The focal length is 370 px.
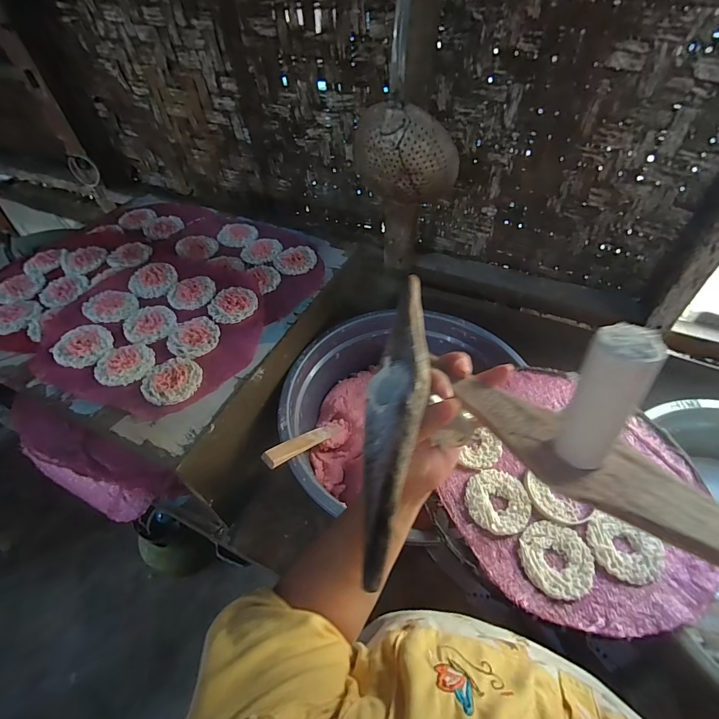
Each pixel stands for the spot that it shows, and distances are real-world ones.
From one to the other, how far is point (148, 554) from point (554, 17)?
1.54 meters

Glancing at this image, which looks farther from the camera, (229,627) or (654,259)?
(654,259)

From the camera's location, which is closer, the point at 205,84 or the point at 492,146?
the point at 492,146

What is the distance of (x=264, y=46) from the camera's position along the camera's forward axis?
0.73m

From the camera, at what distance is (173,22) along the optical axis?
77.0 cm

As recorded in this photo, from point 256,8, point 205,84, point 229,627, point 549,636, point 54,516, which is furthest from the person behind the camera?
point 54,516

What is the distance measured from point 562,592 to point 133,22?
4.153 ft

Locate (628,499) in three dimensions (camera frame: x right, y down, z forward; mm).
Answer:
(157, 82, 218)

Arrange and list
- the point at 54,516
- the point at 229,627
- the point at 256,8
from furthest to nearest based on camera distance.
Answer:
the point at 54,516 → the point at 256,8 → the point at 229,627

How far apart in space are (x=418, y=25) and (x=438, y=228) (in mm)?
401

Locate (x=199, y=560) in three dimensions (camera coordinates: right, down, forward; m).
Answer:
(-0.490, 0.617, 1.142)

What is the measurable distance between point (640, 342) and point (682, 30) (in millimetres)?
628

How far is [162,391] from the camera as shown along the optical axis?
511 mm

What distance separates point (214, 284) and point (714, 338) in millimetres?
912

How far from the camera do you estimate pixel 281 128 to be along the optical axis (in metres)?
0.84

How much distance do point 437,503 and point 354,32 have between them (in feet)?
2.59

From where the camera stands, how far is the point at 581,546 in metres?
0.43

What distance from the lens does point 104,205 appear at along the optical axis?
1.19 metres

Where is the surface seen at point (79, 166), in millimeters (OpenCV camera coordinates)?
(-819, -564, 1092)

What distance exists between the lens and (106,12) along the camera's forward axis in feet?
2.67

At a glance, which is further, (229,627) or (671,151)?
(671,151)

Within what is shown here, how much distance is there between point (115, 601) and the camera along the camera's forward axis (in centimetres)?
120.7

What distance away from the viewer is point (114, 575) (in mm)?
1223
